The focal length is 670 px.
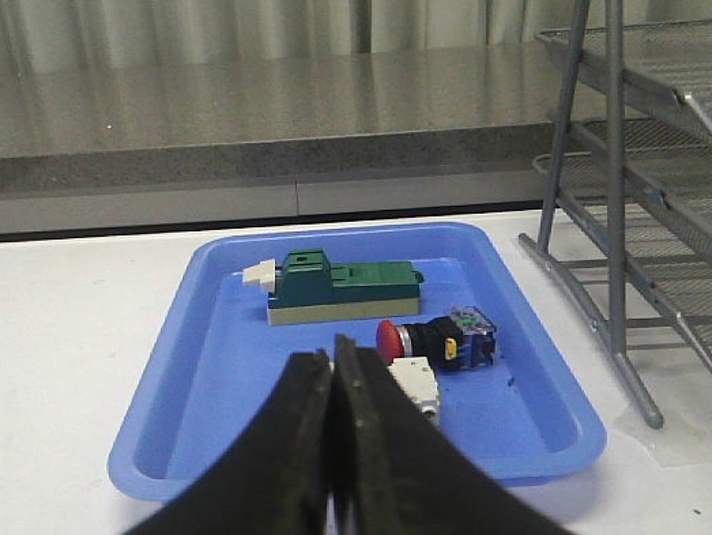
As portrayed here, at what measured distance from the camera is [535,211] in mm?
709

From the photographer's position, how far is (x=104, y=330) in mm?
533

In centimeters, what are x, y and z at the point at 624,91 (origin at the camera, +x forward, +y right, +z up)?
(41.4, 16.4, 10.8)

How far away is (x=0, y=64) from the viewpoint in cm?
117.6

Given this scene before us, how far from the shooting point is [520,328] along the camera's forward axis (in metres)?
0.453

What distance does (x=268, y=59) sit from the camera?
3.711 ft

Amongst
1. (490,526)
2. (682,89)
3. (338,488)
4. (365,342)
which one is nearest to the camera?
(490,526)

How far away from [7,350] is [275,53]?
764 millimetres

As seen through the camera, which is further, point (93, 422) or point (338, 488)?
point (93, 422)

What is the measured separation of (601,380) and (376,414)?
1.284 ft

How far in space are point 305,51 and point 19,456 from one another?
0.882 m

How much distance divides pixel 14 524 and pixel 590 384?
348 millimetres

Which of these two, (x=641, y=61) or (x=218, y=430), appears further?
(x=641, y=61)

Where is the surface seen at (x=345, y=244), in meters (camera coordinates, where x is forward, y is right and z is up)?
(0.612, -0.010, 0.021)

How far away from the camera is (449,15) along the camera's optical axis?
1.125 m

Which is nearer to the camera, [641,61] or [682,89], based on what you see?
[682,89]

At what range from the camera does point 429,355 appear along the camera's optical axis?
1.458 ft

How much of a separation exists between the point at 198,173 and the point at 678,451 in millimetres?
498

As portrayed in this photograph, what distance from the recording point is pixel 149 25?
1.121 metres

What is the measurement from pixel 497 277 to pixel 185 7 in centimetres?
79.5

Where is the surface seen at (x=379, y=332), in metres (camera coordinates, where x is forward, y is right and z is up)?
(0.455, 0.016, -0.044)

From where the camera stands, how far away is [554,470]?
1.097 feet

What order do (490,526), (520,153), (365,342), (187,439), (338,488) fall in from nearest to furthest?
(490,526) < (338,488) < (187,439) < (365,342) < (520,153)
